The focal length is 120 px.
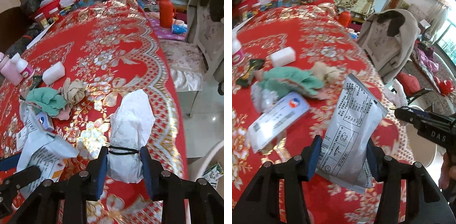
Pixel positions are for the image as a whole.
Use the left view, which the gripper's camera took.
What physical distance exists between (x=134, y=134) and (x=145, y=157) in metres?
0.024

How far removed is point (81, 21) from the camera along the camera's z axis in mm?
544

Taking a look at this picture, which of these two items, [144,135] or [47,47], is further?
[47,47]

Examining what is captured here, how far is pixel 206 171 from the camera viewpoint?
0.930 feet

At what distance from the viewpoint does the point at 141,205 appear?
12.4cm

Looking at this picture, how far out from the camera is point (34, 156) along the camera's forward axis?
11.3 centimetres

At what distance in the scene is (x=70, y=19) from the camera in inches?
22.05

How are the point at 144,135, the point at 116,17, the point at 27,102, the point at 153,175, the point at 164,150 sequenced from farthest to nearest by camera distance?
the point at 116,17 > the point at 27,102 > the point at 164,150 > the point at 144,135 > the point at 153,175

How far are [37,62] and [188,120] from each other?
108.4 centimetres

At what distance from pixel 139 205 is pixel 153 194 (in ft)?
0.324

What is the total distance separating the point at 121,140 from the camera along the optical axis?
11.1 centimetres

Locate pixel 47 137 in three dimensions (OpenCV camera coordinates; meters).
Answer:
(-0.068, 0.026, 0.113)

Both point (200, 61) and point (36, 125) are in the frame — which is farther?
point (200, 61)

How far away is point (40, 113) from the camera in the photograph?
0.220m

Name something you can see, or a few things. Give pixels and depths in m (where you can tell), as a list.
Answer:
- sachet (47, 155): 0.119 m
- pink flask (5, 68)
- beige rag (75, 91): 0.195 m
- white bottle (23, 67): 0.321 m
- white block (53, 75): 0.277 m
- green cloth (47, 99): 0.217 m

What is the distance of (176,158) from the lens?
14.3cm

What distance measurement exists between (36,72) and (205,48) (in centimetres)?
88.4

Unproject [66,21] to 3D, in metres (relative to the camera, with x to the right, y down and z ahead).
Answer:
(-0.294, -0.566, 0.577)
